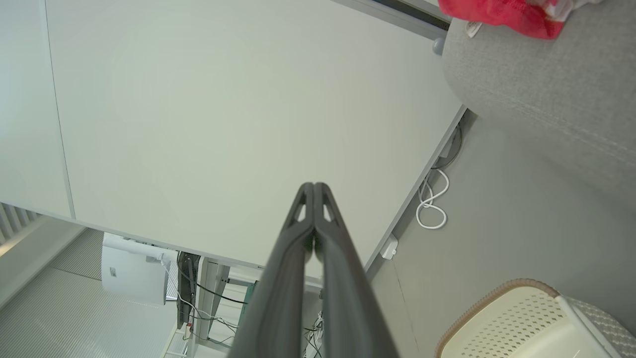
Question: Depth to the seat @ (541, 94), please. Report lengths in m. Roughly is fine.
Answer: 0.20 metres

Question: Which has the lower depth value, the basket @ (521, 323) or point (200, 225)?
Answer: the basket @ (521, 323)

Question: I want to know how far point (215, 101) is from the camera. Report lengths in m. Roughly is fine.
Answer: 0.70 metres

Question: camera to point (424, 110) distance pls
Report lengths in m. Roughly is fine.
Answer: 0.72 metres

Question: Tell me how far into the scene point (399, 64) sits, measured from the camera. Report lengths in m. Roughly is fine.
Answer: 0.66 metres

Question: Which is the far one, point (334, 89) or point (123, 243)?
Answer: point (123, 243)

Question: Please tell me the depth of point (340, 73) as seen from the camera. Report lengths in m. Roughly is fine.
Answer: 0.67 metres

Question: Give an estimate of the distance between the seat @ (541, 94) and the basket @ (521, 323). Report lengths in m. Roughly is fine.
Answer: 0.43 metres

